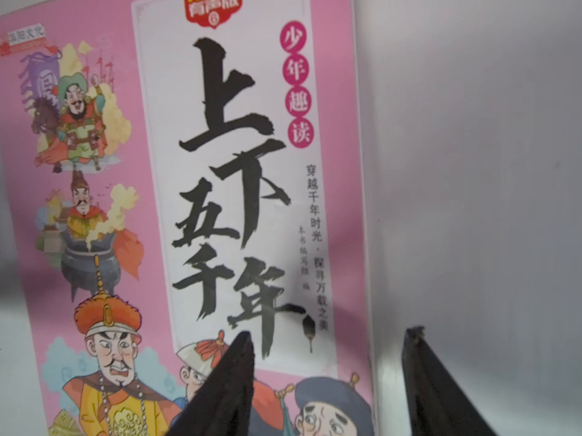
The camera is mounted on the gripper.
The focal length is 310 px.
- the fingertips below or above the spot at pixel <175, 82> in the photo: Below.
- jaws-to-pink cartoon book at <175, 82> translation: 5.7 centimetres to the left, 6.5 centimetres up, 5.5 centimetres forward.
